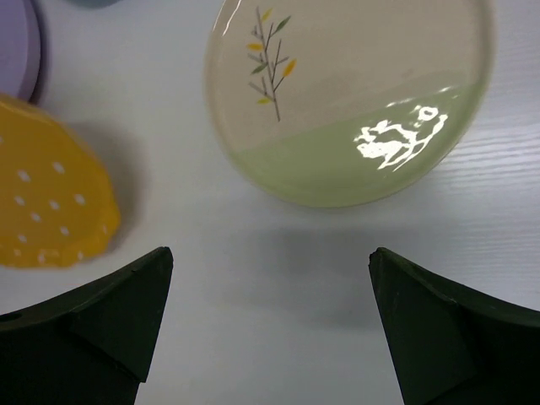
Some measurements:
Query: Hit the orange dotted plate at (x=59, y=211) from its left side, as seen in the image: would it move toward the picture's middle?
1: no
2: yes
Result: 2
Query: Which half of the picture would contain the part of the lilac plate at (x=19, y=29), right or left, after a flip that keeps the top and bottom edges where they are?
1: right
2: left
Result: 1
